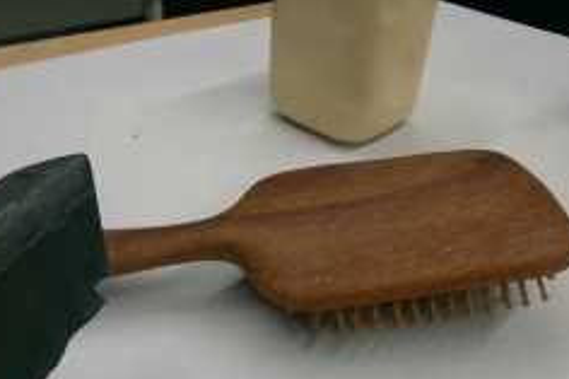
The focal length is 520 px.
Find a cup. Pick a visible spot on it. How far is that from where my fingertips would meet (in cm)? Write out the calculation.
Where the fingertips would meet: pixel (373, 223), depth ≈ 11.2 cm
Cup: pixel (353, 35), depth ≈ 28.8 cm
Forward = object depth - fingertip depth = 28.8 - 11.2 = 17.6 cm
Right of the fingertips ≈ 0.6 cm
Down from the fingertips ≈ -9.3 cm
Total distance = √(forward² + right² + down²) = √(17.6² + 0.6² + (-9.3)²) = 19.9 cm
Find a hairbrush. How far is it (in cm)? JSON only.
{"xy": [370, 223], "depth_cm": 19.5}
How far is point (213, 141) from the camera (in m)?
0.32
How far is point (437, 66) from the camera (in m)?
0.48
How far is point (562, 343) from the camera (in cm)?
20.9
